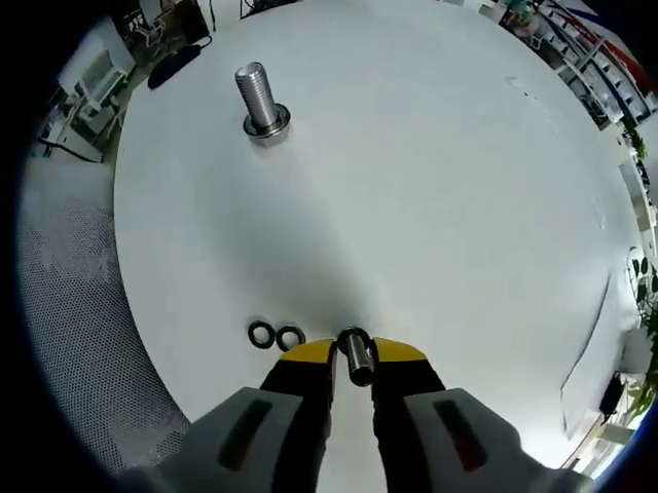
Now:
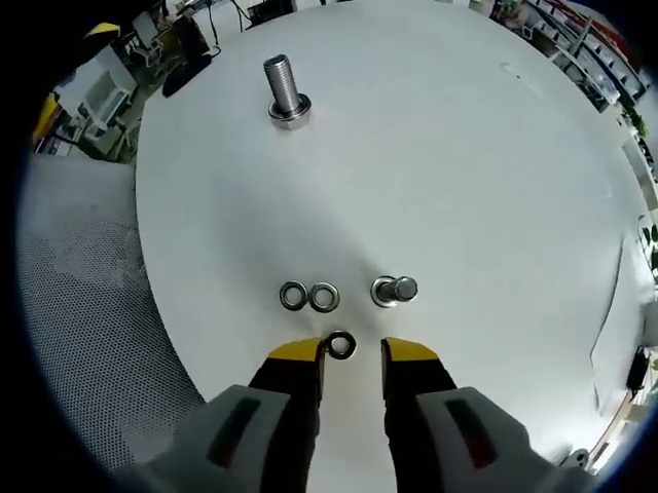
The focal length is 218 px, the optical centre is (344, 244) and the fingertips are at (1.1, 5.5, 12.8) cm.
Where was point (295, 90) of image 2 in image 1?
[272, 104]
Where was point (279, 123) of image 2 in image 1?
[255, 140]
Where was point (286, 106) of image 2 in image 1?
[262, 121]
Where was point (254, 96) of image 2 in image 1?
[234, 100]
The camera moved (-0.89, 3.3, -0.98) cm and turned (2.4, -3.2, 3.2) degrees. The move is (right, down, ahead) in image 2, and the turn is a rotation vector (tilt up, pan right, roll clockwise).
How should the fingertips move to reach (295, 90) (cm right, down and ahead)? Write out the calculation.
Match in image 1: (272, 104)
Lens distortion: too large to triangulate
Depth by eye: about 14.1 cm
Right of the camera: about -4.0 cm
Down from the camera: about -12.5 cm
From the fingertips = (right, down, depth) - fingertips = (-4.0, -12.5, 14.1) - (1.1, 5.5, 12.8) = (-5.1, -18.0, 1.3) cm
Between the fingers? no
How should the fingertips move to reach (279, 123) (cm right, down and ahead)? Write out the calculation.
Match in image 1: (255, 140)
Lens distortion: too large to triangulate
Depth by eye: about 16.4 cm
Right of the camera: about -5.7 cm
Down from the camera: about -10.6 cm
From the fingertips = (right, down, depth) - fingertips = (-5.7, -10.6, 16.4) - (1.1, 5.5, 12.8) = (-6.8, -16.1, 3.6) cm
Between the fingers? no
